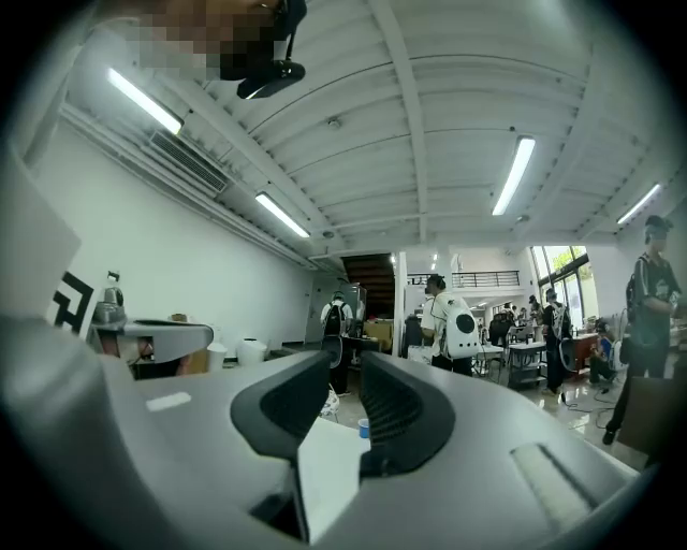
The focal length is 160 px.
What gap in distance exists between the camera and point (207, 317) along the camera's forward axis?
6.824 feet

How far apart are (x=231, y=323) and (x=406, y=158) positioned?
3.618m

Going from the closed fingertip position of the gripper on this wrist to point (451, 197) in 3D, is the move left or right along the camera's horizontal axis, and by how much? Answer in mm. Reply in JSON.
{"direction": "right", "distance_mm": 1450}

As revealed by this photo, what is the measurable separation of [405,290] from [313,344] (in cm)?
296.3

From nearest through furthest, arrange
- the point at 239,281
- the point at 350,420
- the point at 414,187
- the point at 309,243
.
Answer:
the point at 350,420, the point at 414,187, the point at 239,281, the point at 309,243

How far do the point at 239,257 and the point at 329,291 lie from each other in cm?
287.7

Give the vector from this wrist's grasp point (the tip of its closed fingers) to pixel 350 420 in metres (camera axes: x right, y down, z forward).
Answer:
(0.044, 1.658, 1.347)

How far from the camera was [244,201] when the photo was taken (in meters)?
2.353

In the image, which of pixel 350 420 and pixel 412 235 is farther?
pixel 412 235

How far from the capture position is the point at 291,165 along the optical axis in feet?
5.709

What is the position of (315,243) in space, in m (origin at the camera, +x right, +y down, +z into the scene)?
(-0.730, -0.636, 3.581)

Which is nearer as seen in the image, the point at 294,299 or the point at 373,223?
the point at 373,223

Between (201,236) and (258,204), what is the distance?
43.90 inches

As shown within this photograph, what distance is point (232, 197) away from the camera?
7.359 feet

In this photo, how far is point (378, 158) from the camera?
61.69 inches

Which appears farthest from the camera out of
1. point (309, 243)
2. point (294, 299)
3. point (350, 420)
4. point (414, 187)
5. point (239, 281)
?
point (294, 299)

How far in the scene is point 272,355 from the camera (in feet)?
10.128

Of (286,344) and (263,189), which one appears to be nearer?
(263,189)

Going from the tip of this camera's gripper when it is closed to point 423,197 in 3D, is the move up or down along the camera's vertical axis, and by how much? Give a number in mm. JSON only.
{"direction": "up", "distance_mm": 987}

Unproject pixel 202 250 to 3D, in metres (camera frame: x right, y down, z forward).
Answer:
(-2.386, -0.337, 2.115)

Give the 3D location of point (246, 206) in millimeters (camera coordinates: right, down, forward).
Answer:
(-1804, -1154, 2494)

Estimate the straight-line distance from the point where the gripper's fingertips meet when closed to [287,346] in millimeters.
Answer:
4196

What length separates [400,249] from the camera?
3066 mm

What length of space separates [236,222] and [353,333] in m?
2.743

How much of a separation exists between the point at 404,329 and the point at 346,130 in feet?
10.808

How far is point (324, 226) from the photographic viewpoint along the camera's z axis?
280.9cm

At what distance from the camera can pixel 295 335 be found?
3.953 metres
